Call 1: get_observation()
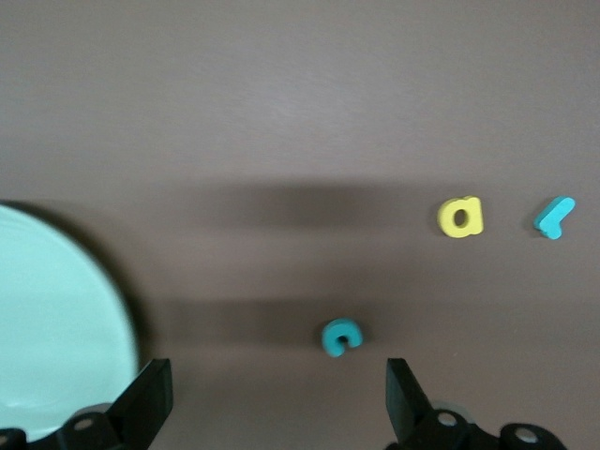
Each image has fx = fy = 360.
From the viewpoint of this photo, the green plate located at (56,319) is 0.249m away.
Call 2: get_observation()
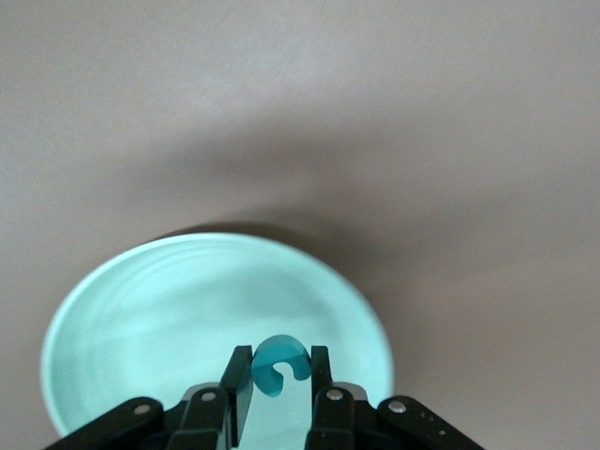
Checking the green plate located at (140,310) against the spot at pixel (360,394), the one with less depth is the spot at pixel (360,394).
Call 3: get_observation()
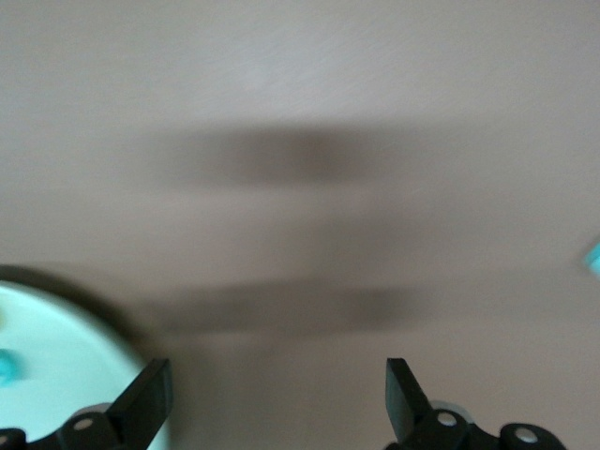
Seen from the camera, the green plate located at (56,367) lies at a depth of 0.225m.
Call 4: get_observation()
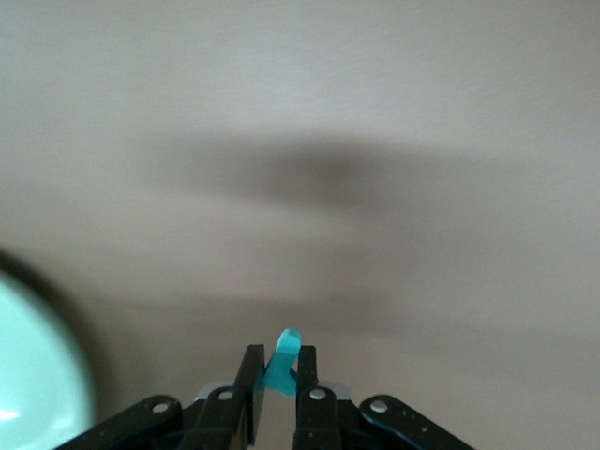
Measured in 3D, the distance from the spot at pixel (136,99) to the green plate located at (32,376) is 0.190m.
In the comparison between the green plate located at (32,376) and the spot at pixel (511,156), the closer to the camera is the spot at pixel (511,156).
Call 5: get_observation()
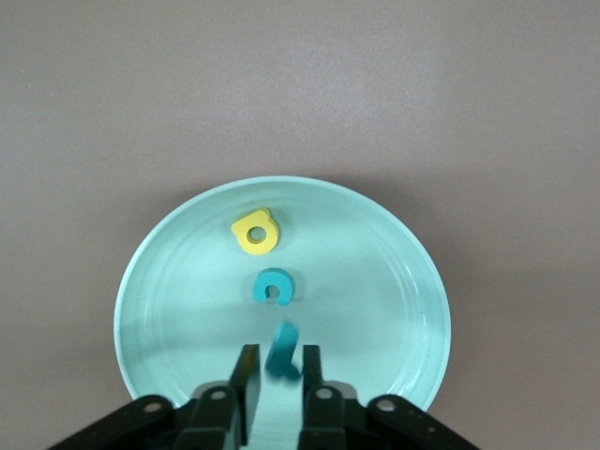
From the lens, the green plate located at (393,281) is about 0.222m away.
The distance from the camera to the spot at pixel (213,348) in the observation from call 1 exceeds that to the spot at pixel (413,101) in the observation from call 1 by 0.035m.
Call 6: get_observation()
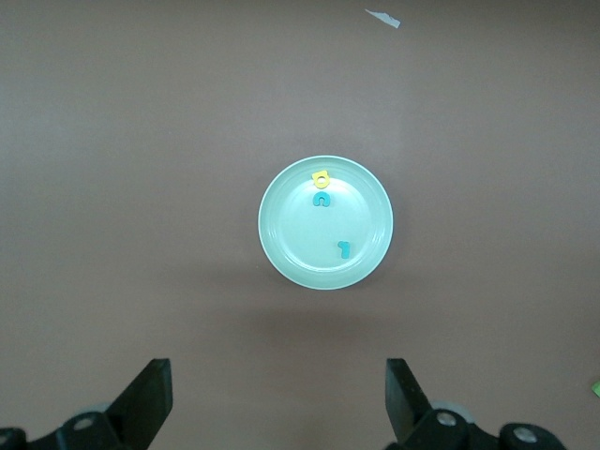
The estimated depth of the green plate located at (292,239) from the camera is 0.556m.
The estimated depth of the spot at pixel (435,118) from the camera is 0.537m.
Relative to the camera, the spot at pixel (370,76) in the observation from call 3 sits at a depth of 0.184m.
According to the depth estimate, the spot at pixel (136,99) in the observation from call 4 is 0.194m from the camera.
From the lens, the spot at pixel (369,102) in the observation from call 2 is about 0.193m away.
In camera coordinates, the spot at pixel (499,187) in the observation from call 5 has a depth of 0.222m.
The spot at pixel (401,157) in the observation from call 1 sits 0.229m from the camera.
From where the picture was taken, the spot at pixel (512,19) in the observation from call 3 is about 0.176m away.
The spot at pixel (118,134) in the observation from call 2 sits 0.191m from the camera.
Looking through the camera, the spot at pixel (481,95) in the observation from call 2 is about 0.194m away.
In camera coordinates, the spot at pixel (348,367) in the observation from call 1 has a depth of 0.258m.
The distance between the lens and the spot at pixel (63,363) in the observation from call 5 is 0.245m.
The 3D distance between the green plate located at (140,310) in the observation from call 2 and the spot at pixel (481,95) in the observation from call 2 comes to 0.227m.
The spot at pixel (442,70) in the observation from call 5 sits 0.208m from the camera.
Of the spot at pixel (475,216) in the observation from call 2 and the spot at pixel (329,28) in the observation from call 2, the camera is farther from the spot at pixel (475,216) in the observation from call 2.
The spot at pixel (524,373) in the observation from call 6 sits 0.563m from the camera.
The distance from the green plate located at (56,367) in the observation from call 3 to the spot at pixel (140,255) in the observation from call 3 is 0.094m.
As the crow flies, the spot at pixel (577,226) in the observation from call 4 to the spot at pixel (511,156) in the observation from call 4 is 0.056m.
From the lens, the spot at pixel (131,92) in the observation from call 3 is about 0.186m away.
